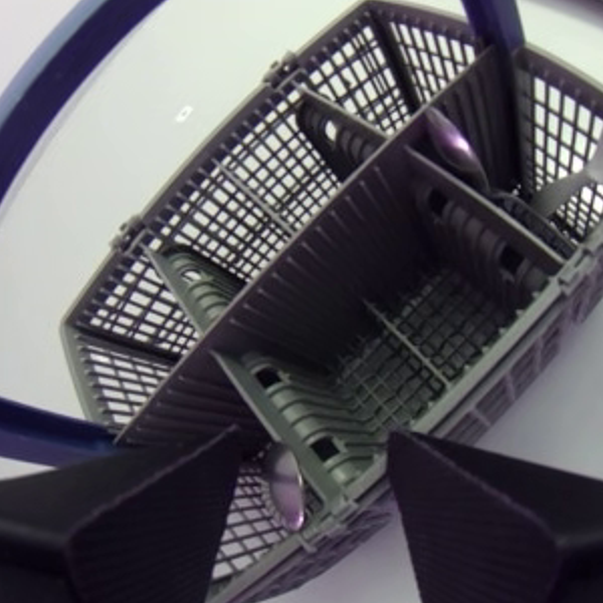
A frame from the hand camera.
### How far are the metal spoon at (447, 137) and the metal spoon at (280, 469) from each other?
12.7cm

